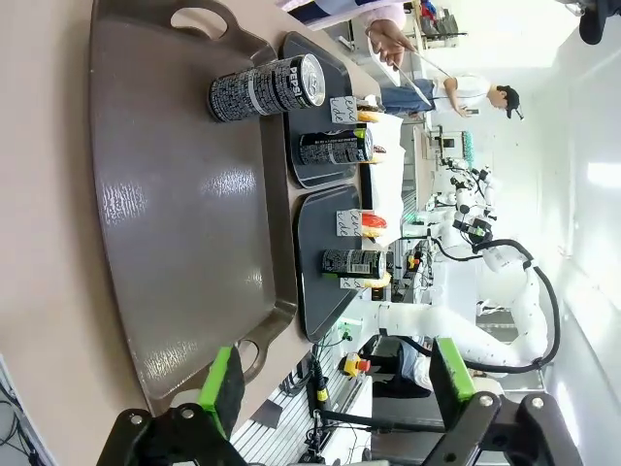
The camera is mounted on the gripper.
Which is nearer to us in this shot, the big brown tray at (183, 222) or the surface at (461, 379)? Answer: surface at (461, 379)
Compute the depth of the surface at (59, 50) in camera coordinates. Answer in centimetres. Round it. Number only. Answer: 17
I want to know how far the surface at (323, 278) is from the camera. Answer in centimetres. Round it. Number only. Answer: 67
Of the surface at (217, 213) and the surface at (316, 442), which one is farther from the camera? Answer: surface at (316, 442)
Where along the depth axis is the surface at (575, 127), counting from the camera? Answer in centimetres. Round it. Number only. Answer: 264
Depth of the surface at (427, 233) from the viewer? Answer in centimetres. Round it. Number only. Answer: 248
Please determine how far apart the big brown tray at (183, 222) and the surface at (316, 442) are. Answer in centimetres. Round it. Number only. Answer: 94
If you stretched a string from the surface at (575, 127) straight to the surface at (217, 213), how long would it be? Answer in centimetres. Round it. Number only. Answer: 368
